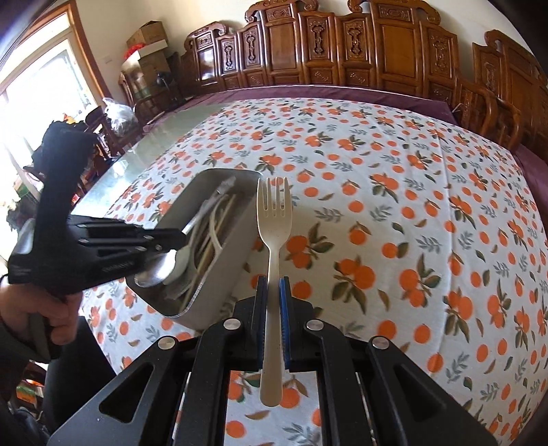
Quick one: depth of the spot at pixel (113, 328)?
23.0 centimeters.
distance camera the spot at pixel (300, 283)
22.7 centimeters.
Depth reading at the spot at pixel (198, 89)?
150.8 centimeters.
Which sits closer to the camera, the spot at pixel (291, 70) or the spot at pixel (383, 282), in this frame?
The spot at pixel (383, 282).
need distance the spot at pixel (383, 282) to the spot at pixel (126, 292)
36.2 centimeters.
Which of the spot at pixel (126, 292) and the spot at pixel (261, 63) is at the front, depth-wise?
The spot at pixel (126, 292).
